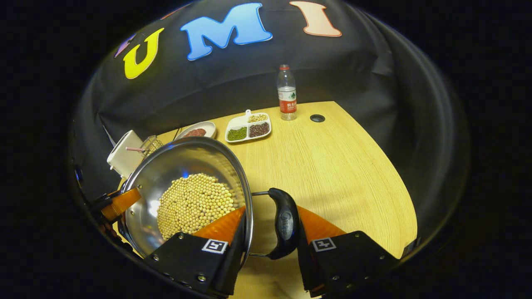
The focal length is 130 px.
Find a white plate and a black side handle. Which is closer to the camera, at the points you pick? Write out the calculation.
White plate: at (239, 121), depth ~ 51.0 cm
Black side handle: at (287, 215), depth ~ 10.4 cm
Depths: 10.4 < 51.0
Closer to the camera: black side handle
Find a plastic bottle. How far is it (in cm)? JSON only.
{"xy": [285, 78], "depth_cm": 36.7}
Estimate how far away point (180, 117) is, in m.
0.574
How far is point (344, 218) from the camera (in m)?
0.200
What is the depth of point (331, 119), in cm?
44.2
